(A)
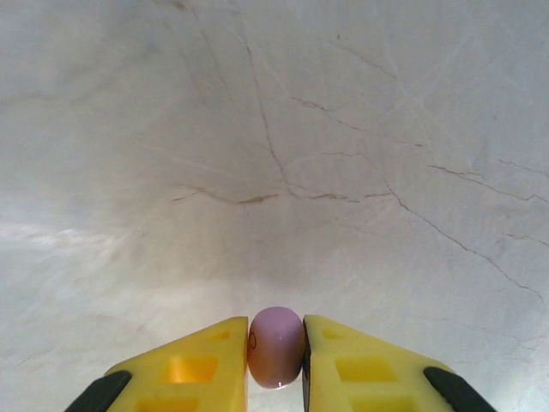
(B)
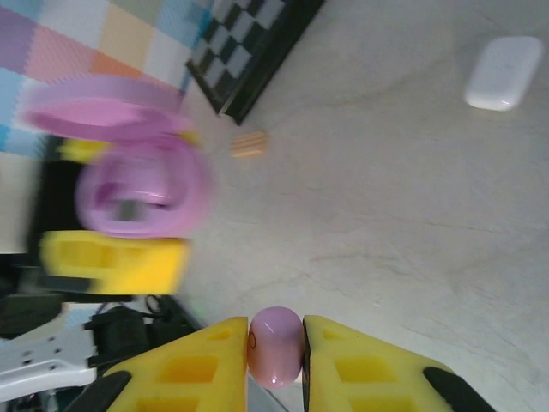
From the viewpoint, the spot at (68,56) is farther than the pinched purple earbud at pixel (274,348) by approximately 49.9 cm.
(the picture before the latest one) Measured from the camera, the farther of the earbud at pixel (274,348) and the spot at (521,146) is the spot at (521,146).
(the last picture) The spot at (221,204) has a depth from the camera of 53.3 cm.
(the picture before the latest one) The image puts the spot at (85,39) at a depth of 7.7 cm.
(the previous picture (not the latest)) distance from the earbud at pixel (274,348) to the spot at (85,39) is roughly 8.4 cm
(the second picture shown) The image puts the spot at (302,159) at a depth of 43.3 cm.
